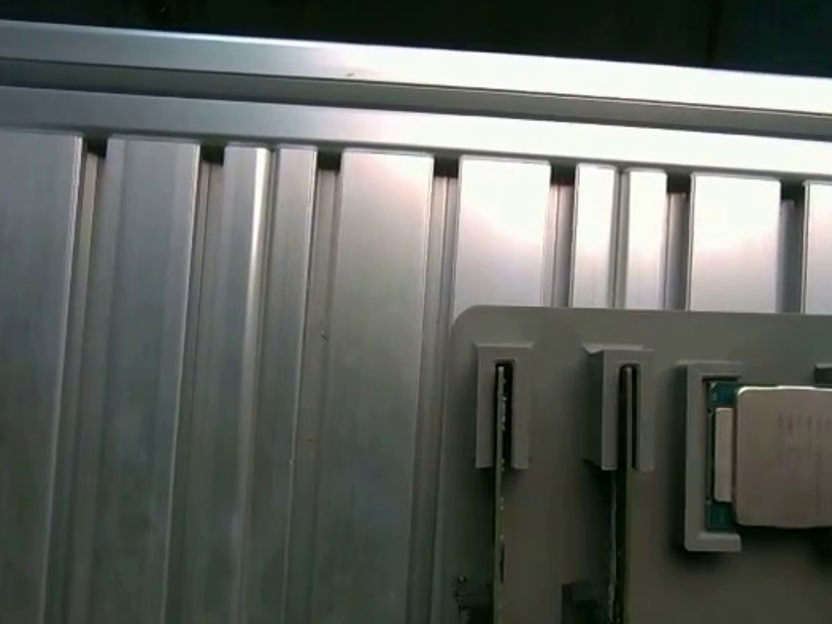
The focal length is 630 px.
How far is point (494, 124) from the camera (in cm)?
21.4
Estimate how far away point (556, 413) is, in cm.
20.3
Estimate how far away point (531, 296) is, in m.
0.212
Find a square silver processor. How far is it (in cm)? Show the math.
Pixel: (793, 429)
Endpoints: (794, 386), (794, 527)
Apparent size = 527 - 386 = 141 px
Actual size ≈ 4.3 cm
Distance = focal length × actual size / apparent size = 630 × 4.3 / 141 = 19.2 cm
